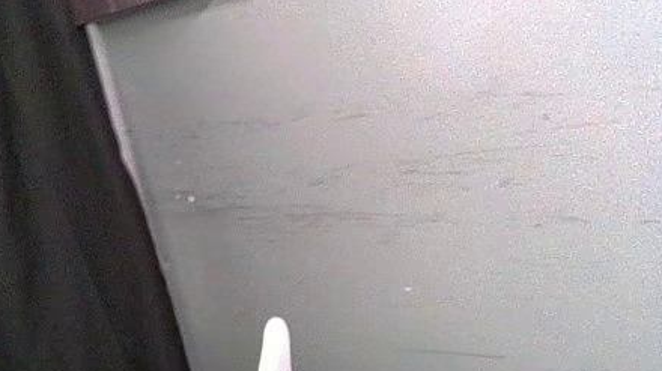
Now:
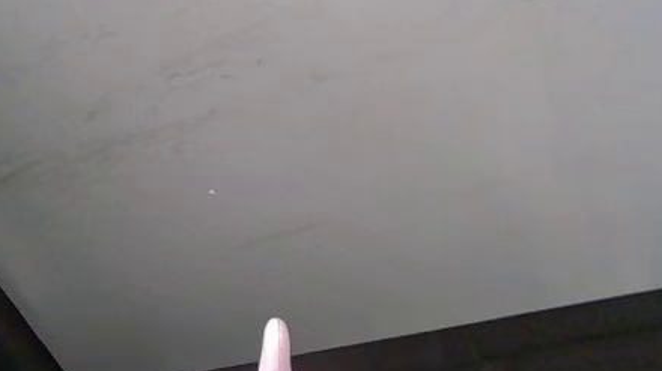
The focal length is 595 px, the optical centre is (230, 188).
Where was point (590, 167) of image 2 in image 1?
out of view
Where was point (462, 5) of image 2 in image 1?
out of view
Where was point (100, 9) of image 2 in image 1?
[360, 91]
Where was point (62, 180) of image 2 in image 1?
[265, 231]
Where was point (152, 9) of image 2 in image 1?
[412, 105]
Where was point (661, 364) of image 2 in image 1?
out of view
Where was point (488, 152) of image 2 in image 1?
out of view
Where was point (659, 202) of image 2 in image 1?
out of view
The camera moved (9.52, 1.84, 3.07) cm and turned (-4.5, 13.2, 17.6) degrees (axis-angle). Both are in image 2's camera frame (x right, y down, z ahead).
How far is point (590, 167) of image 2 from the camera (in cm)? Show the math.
Match in image 1: out of view, so can't triangulate
Estimated depth ≈ 66.6 cm
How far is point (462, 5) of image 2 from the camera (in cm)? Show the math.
Match in image 1: out of view, so can't triangulate
Estimated depth ≈ 61.5 cm
